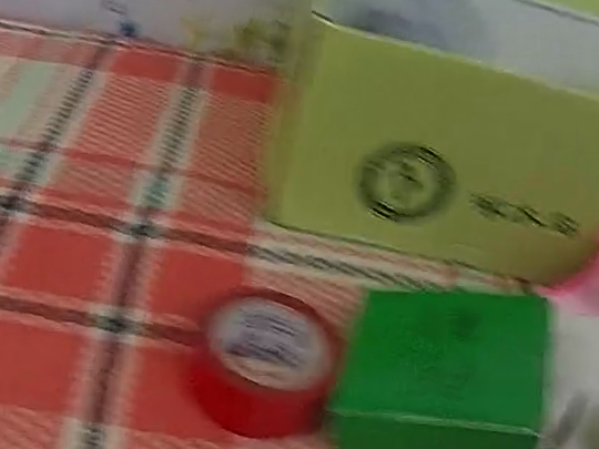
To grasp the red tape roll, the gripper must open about 4.1 cm.
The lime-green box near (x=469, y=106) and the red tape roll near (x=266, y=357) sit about 11.6 cm from each other.
